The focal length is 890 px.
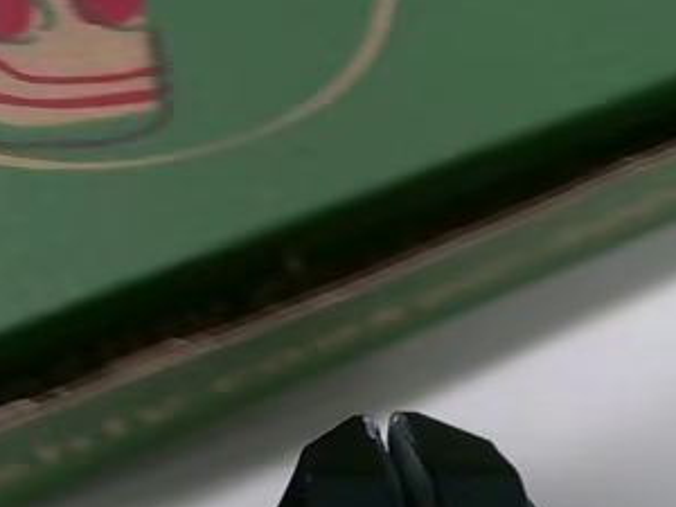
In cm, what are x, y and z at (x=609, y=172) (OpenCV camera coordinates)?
(3.3, -1.0, 10.9)

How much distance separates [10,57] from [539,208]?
0.202 ft

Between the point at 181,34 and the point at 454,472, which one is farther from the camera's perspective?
the point at 181,34

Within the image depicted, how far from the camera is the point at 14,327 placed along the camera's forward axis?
0.080 meters

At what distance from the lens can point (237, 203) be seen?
87mm

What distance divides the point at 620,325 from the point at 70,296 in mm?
90

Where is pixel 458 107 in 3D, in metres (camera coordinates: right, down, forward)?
(0.013, -0.015, 0.095)

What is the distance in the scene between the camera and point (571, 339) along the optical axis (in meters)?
0.137

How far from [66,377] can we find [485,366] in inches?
2.65

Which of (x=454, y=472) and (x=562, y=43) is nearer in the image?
(x=454, y=472)

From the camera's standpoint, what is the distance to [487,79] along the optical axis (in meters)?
0.098

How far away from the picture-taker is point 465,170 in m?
0.095

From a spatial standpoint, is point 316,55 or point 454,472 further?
point 316,55

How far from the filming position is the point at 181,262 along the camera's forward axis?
84 mm

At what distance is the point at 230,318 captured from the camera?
0.094m

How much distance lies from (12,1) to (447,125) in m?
0.048

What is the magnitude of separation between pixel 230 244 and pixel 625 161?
0.052m

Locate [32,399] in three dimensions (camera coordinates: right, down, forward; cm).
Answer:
(-3.1, 1.5, 8.7)

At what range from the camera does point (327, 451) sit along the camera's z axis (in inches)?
3.11

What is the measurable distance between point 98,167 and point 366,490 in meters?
0.041

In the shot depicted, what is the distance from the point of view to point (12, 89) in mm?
92
